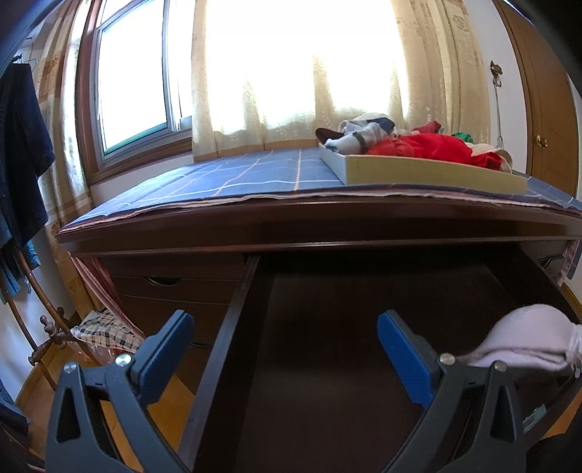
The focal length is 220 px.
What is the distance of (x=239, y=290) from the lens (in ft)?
0.667

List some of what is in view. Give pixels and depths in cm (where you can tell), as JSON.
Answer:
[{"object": "worktop", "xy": [255, 175]}, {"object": "open drawer", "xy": [364, 328], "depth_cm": 23.5}, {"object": "underwear", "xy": [527, 338]}]

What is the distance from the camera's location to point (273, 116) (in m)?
0.647

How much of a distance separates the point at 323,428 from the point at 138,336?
538 millimetres

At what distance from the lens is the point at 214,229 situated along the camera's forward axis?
21.7cm

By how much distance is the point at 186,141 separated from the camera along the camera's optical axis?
2.434 ft

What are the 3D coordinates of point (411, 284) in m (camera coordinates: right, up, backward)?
(0.187, -0.052, -0.288)

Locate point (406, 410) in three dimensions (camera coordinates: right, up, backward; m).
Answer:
(0.109, -0.145, -0.138)

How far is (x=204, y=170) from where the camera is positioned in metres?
0.441

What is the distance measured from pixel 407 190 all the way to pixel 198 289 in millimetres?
301

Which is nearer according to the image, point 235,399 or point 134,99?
point 235,399

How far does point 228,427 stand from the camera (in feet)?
0.386

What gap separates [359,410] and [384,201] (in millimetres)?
188

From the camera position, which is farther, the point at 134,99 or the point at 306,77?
the point at 134,99

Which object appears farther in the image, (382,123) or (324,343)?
(382,123)

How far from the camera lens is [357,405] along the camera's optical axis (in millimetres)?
155

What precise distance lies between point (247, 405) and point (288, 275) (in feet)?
0.668

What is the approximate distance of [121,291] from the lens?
35.4cm
